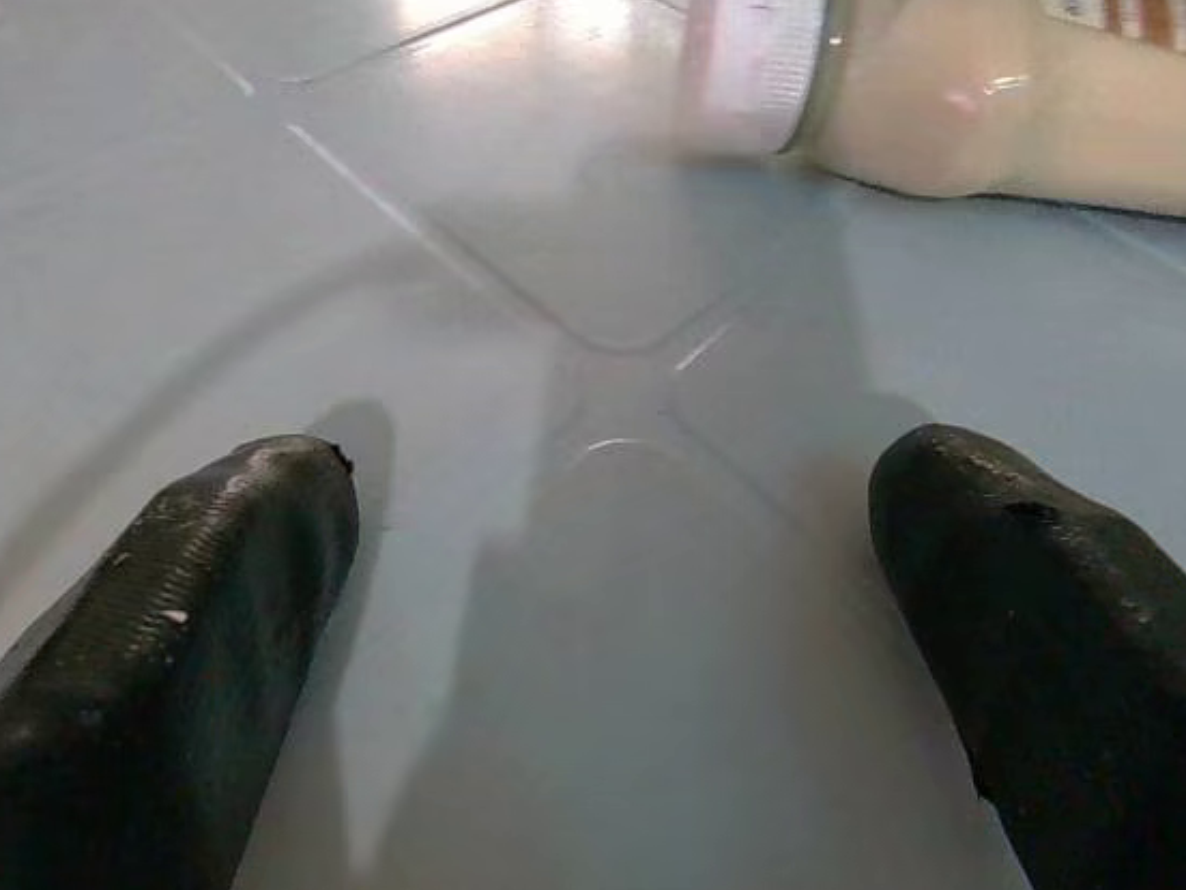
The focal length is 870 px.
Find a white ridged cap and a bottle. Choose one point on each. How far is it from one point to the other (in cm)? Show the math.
White ridged cap: at (757, 9), depth ≈ 14.2 cm
Bottle: at (933, 61), depth ≈ 14.1 cm
Offset in the image plane ≈ 3.0 cm
Depth offset = 14.2 − 14.1 = 0.1 cm
Straight-line distance = √(offset in the image plane² + depth offset²) = √(3.0² + 0.1²) = 3.0 cm
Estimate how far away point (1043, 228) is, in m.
0.17
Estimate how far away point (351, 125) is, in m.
0.18
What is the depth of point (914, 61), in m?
0.14
